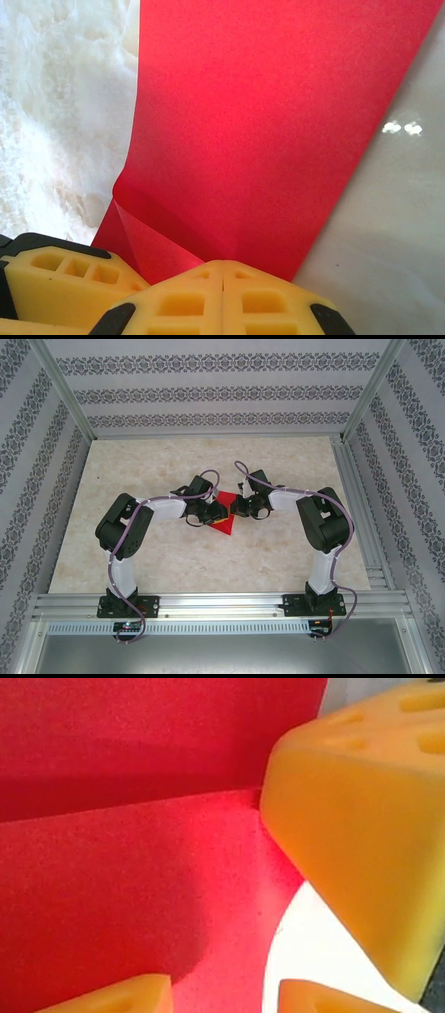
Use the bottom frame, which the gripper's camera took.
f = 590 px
Looking through the camera, the surface at 371,878 is about 73 mm away.
The camera sees the surface at 45,762 at a depth of 81 mm.
The distance from the camera to the surface at 130,701 comes out to 86 mm.
